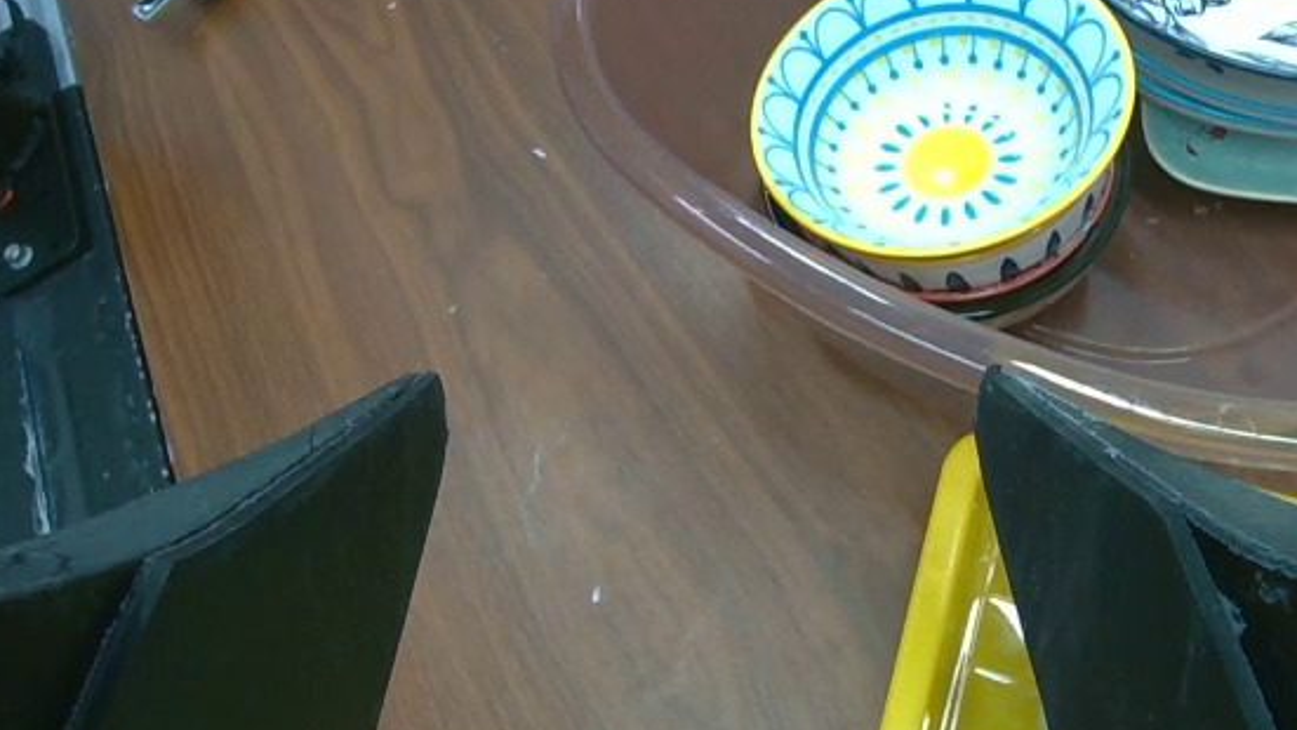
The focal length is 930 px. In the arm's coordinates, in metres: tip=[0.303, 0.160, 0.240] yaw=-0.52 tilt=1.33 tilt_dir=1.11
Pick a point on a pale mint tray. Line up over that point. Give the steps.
Pale mint tray: at (1262, 161)
Going straight down, the gripper lands at: (844, 582)
Gap right in the image ≈ 0.166 m
Gap up in the image ≈ 0.137 m
Image right, in the arm's axes = (cos(yaw), sin(yaw)) = (cos(-0.52), sin(-0.52)) = (0.868, -0.497)
Image up, in the arm's axes = (-sin(yaw), cos(yaw)) = (0.497, 0.868)
Move = gap right × image right + gap up × image up = 0.166 × (0.868, -0.497) + 0.137 × (0.497, 0.868) = (0.212, 0.036) m
Goal = tip + move = (0.303, 0.160) + (0.212, 0.036) = (0.515, 0.196) m
Distance to move = √(0.212² + 0.036²) = 0.215 m
Already lined up (within 0.02 m)? 0.215 ≥ 0.02, so no
